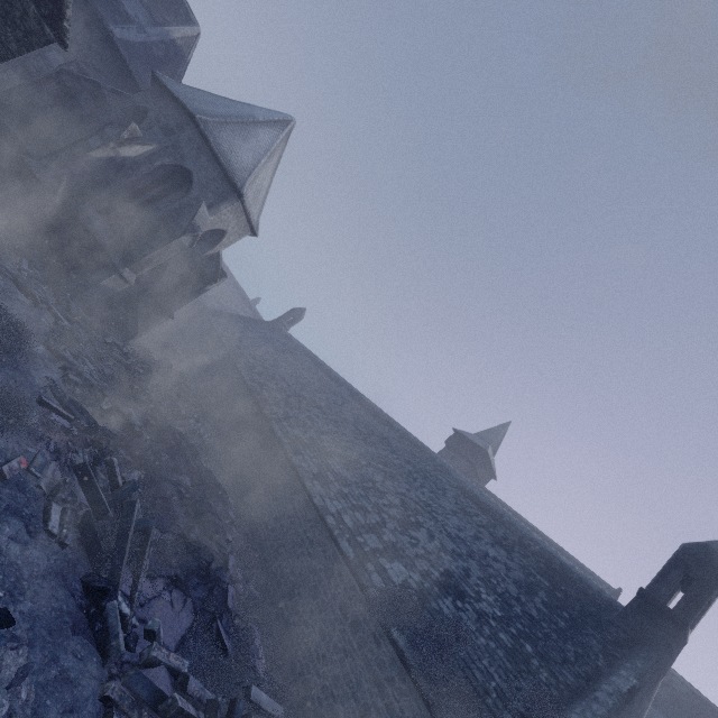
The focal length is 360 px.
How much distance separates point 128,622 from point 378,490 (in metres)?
10.4

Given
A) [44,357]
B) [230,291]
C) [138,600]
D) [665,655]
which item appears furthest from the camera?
[230,291]

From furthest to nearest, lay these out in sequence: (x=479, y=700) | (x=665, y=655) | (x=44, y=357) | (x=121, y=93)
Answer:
(x=121, y=93)
(x=665, y=655)
(x=44, y=357)
(x=479, y=700)

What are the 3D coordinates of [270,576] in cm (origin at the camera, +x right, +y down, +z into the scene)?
(-288, 710, 1174)

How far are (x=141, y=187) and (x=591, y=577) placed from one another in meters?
32.7

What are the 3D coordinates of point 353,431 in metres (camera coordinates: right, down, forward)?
(-0.29, 4.13, 20.47)

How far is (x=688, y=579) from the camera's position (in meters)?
12.0

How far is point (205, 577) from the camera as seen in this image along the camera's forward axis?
7.78 m

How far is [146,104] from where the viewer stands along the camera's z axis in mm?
13086

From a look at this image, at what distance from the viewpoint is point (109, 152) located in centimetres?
1167

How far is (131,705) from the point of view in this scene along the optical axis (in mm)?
4848

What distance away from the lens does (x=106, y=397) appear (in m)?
9.28

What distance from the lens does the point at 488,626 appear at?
32.7ft

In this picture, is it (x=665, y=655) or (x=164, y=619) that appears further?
(x=665, y=655)

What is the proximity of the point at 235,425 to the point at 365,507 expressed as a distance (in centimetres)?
957

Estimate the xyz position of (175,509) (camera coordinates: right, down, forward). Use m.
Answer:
(-4.62, 3.80, 9.04)

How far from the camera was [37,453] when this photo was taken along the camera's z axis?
657 centimetres

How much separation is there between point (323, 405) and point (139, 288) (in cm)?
1224

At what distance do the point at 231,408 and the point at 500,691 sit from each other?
17658 mm

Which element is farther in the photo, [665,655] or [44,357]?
[665,655]

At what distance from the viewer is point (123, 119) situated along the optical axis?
13.2 meters

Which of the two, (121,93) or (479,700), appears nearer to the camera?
(479,700)

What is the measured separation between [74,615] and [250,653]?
4288 millimetres
